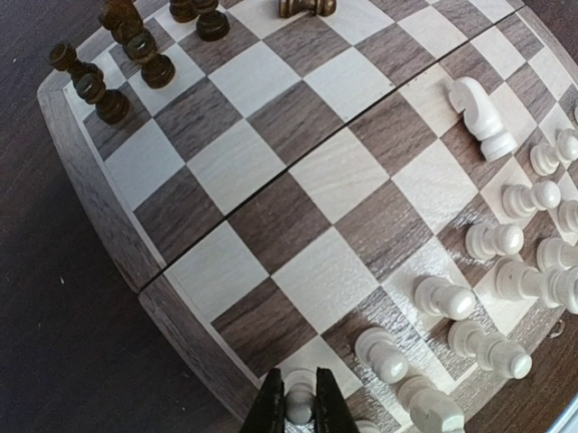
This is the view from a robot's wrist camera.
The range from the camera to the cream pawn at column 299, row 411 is 8.4 cm.
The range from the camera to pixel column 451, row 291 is 9.1 cm.
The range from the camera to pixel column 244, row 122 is 11.9 cm.
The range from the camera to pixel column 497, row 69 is 12.3 cm.
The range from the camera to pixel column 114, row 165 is 11.7 cm.
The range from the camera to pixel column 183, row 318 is 11.1 cm.
